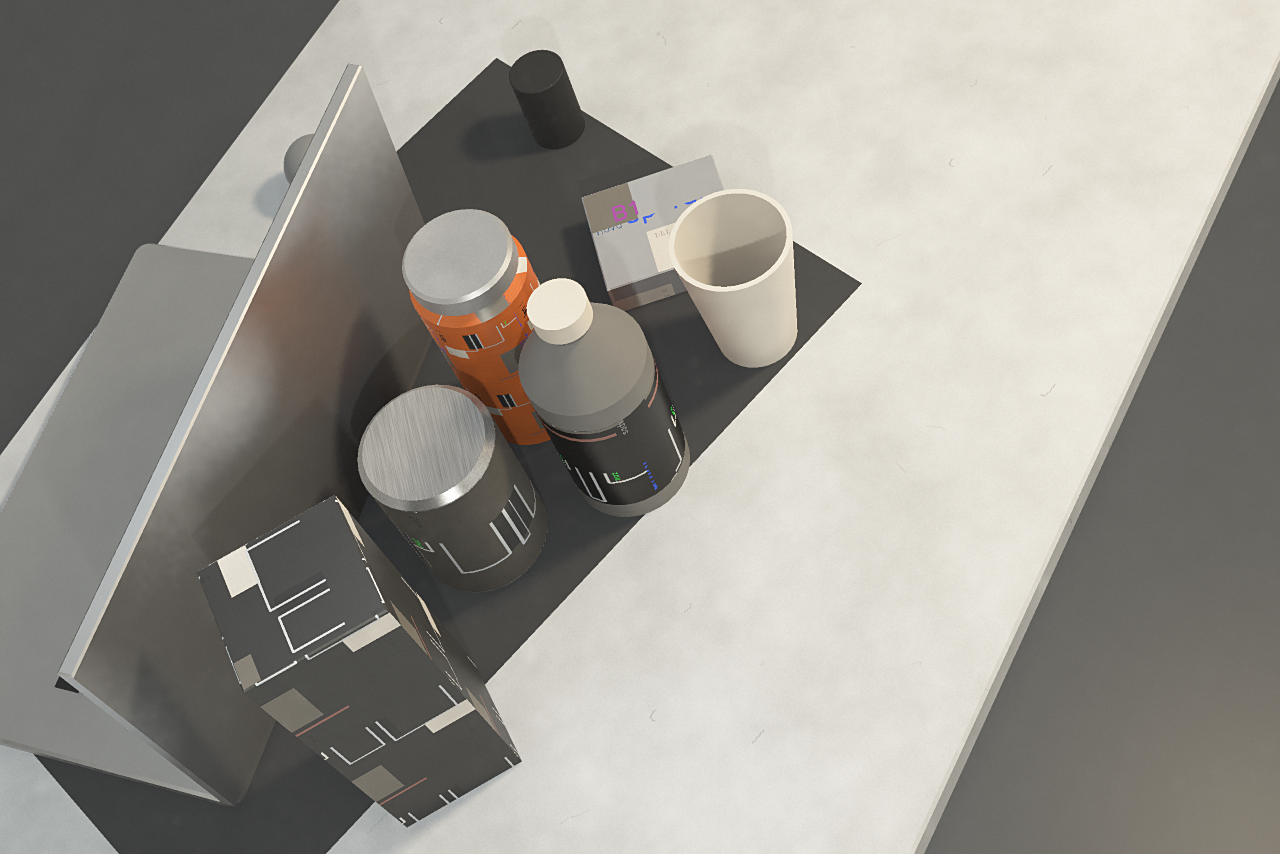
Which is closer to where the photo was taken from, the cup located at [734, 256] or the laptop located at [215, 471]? the laptop
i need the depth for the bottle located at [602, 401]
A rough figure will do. roughly 81 centimeters
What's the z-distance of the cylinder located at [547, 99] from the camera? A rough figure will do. roughly 101 centimeters
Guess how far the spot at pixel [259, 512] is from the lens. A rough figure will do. roughly 82 centimeters
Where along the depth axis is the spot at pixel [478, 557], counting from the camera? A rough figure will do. roughly 87 centimeters
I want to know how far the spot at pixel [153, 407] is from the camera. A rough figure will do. roughly 101 centimeters
